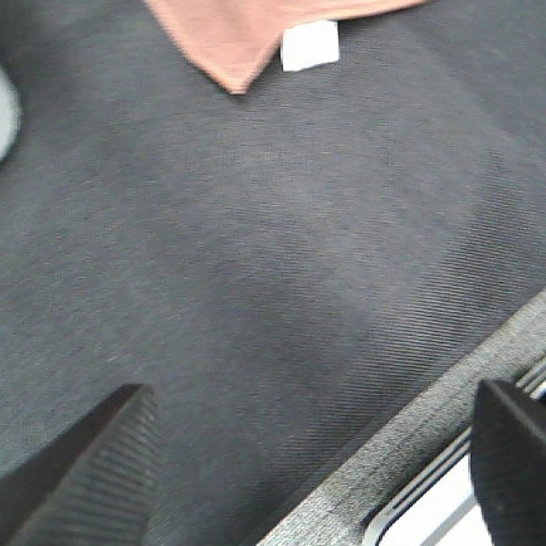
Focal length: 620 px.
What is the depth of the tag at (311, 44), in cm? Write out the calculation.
True size ≈ 3.5 cm
Endpoints: (281, 52), (337, 39)
Apparent size = √((337 − 281)² + (52 − 39)²) = 57 px
Depth = focal length × true size / apparent size = 620 × 3.5 / 57 = 38.1 cm
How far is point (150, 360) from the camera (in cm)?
31.7
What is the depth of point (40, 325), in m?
0.320
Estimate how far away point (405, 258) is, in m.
0.338
